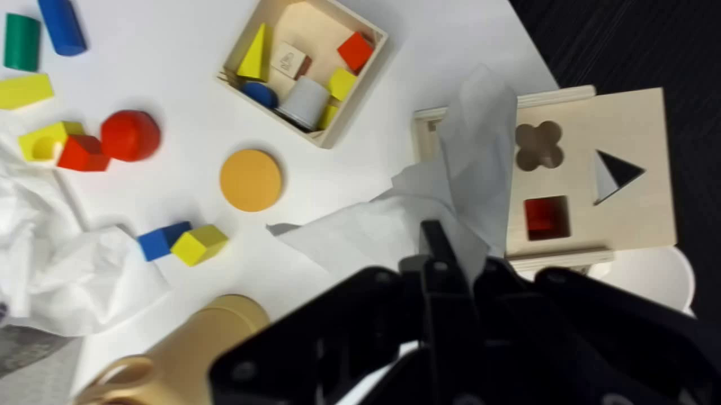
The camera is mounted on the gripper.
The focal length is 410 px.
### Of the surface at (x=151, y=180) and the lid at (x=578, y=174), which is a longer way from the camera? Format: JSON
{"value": "surface at (x=151, y=180)"}

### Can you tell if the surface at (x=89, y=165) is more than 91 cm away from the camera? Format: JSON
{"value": false}

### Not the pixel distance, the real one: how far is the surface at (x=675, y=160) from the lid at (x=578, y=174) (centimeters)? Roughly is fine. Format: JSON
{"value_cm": 109}

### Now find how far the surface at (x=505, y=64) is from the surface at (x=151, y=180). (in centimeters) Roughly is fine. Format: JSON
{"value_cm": 44}

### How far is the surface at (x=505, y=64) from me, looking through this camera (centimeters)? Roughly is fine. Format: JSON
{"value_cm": 46}

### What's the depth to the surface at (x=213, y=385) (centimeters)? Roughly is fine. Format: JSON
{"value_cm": 8}

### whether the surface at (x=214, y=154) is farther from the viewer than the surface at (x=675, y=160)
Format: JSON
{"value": false}

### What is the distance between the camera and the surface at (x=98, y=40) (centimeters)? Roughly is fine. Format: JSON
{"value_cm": 49}

